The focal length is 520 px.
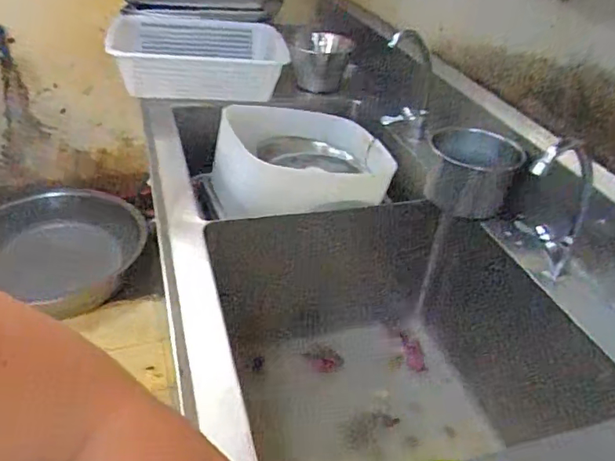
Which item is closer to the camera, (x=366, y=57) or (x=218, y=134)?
(x=218, y=134)

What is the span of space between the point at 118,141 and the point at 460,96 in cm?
146.5

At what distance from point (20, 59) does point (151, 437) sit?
2.095m

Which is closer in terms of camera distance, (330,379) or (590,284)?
(590,284)

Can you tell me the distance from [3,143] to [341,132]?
1502 millimetres

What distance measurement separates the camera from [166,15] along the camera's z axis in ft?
4.831

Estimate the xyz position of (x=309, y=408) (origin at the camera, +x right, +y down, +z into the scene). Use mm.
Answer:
(4, 371, 1078)

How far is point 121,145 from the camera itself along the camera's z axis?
2101 mm

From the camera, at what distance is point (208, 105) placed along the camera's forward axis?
1278 mm

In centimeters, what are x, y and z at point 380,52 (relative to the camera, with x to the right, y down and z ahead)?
(19.7, -47.9, 138.6)

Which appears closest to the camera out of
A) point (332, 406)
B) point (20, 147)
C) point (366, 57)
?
point (332, 406)

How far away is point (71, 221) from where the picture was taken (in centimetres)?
214.7

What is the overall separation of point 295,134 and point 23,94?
4.222 ft

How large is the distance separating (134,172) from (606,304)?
179.0cm

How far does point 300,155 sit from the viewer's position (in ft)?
4.306

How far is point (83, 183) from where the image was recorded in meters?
2.156

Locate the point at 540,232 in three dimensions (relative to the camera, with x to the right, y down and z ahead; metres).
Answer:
(0.395, 0.003, 0.877)

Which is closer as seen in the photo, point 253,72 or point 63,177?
point 253,72

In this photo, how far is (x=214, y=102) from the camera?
127.6 centimetres

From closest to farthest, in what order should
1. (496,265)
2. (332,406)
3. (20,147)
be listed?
(496,265), (332,406), (20,147)

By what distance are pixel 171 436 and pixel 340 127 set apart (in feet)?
3.661

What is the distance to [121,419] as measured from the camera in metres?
0.241

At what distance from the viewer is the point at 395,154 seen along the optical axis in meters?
1.260
